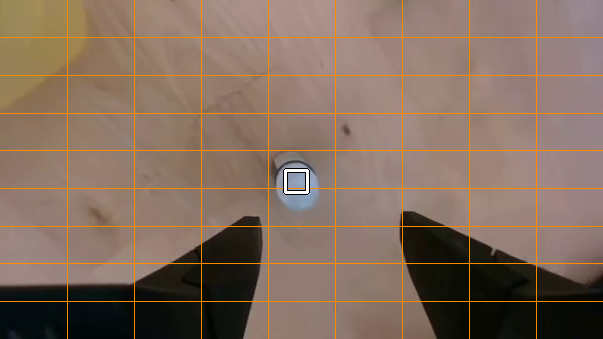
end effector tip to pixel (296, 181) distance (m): 0.02
